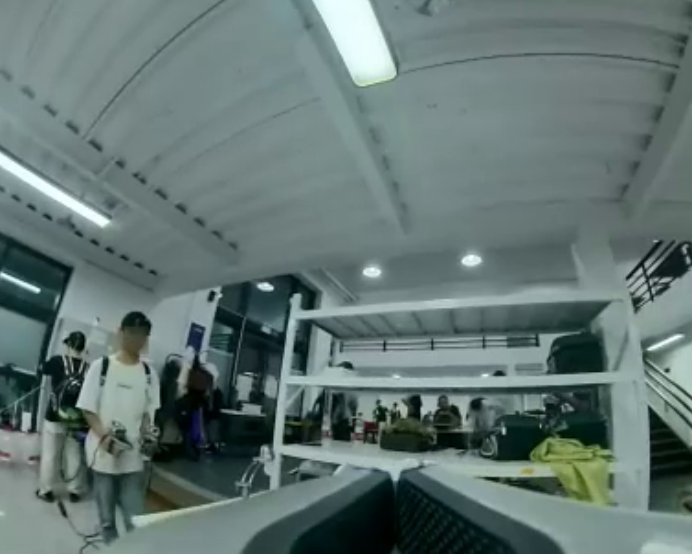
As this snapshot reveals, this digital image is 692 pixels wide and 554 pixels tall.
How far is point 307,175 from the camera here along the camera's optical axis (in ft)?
6.688

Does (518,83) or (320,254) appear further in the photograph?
(320,254)

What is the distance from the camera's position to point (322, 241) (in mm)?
2639

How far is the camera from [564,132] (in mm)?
1317

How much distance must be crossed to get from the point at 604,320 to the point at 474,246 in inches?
43.40

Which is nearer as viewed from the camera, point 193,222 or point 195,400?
point 193,222

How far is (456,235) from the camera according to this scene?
2.065 metres

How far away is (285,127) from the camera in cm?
169.2

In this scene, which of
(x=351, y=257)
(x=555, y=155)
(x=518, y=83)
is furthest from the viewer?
(x=351, y=257)

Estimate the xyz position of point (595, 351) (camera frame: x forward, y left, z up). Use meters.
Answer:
(1.005, -1.217, -0.326)

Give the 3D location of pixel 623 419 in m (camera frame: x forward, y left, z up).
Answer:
(0.955, -1.532, -0.742)

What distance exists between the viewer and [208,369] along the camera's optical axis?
420.6 centimetres

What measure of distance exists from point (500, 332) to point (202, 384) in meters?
4.198

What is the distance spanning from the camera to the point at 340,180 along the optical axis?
6.744ft

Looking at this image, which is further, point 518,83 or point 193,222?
point 193,222

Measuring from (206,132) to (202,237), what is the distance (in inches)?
49.24

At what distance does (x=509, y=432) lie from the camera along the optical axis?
3.429 feet

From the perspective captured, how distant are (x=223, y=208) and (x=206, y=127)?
0.853 metres

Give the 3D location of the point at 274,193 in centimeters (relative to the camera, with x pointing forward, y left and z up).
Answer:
(225.1, 58.0, 67.8)

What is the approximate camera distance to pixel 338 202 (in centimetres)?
227.1

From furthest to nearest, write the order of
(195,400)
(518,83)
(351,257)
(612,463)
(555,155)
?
(195,400) → (351,257) → (555,155) → (518,83) → (612,463)

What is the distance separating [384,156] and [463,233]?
2.729 feet

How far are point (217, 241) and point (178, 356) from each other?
2.156 metres
